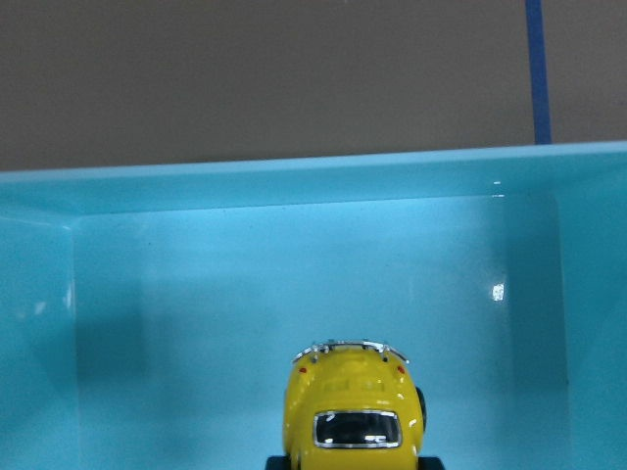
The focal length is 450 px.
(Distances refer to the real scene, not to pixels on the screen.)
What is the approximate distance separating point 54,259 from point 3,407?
0.275 ft

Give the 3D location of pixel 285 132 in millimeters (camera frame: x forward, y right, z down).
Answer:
(288, -18, -64)

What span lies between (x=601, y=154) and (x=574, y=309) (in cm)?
12.1

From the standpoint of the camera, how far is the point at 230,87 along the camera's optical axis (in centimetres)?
28.9

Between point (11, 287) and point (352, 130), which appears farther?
point (352, 130)

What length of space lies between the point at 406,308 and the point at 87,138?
0.229 meters

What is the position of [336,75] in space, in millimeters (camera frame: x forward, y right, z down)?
(290, 15, -101)

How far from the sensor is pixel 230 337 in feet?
0.926

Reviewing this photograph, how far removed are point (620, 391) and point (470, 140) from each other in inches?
6.45

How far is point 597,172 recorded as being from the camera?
0.235m

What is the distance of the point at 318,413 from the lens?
132 mm

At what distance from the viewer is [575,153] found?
0.618 feet

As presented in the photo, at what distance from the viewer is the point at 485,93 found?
0.289 meters

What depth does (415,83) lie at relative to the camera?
0.289m

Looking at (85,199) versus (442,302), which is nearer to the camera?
(85,199)

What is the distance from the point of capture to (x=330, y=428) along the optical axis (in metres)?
0.129

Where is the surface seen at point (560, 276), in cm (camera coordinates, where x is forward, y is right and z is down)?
(28.5, 15.6, 2.7)

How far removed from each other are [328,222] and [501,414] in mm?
163

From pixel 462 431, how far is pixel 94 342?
23.7 cm

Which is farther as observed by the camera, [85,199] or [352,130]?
[352,130]

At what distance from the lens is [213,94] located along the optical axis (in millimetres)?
289
